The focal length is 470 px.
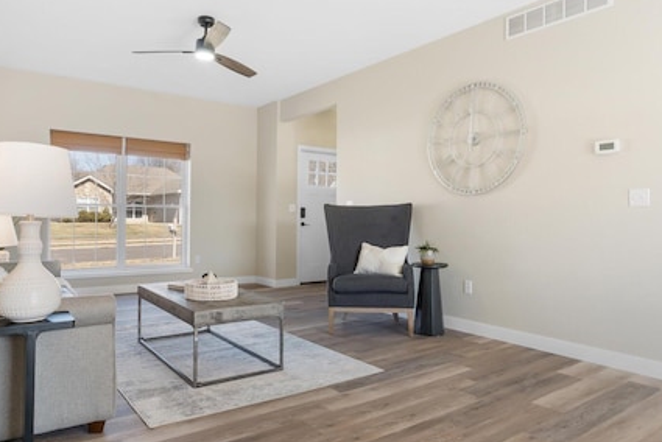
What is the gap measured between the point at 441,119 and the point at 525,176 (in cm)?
97

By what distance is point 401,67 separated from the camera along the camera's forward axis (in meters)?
4.76

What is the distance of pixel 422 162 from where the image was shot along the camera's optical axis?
454 centimetres

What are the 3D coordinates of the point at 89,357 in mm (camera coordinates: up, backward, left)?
(-602, -2041, 1073)

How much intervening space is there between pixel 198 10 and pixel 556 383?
3.69 metres

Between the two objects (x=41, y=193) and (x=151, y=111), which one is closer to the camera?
(x=41, y=193)

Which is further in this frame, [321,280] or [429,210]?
[321,280]

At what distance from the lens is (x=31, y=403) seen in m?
1.73

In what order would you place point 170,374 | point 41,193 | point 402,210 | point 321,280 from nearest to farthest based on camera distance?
point 41,193, point 170,374, point 402,210, point 321,280

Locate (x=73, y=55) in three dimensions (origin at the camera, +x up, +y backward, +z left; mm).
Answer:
(1722, -4688, 2670)

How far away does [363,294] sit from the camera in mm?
4033

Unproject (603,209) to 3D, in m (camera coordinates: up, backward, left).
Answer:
(0.08, -3.32, -1.84)

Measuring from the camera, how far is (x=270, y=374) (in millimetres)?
2969

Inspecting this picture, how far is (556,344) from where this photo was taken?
356 centimetres

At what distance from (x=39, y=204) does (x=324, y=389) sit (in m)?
1.79

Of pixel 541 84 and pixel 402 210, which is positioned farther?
pixel 402 210

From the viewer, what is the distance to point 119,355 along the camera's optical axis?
3.25 m

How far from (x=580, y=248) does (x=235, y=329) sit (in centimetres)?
276

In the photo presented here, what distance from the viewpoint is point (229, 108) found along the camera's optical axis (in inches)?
266

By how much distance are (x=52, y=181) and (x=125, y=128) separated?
443cm

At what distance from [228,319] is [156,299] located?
0.73 metres

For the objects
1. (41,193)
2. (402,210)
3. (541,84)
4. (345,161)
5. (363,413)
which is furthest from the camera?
(345,161)

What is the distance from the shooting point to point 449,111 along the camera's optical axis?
4277 mm
